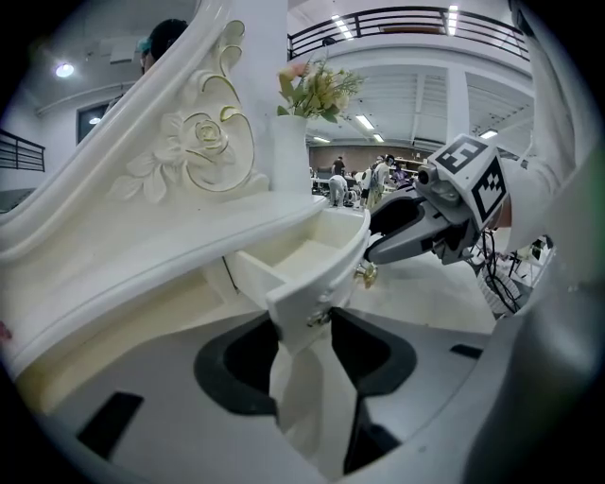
depth of the spot at column 220, row 228 (cm):
11.3
the small knob near column 319, row 319 depth from viewpoint (cm):
9.2
further back: the spot at column 277, row 279 or the spot at column 331, row 145:
spot at column 331, row 145
measured depth of the spot at column 300, row 141 (cm):
24.7
depth to the spot at column 264, row 116 (cm):
24.1
farther from viewpoint the spot at column 420, row 310 vs the spot at column 286, row 112:
spot at column 286, row 112
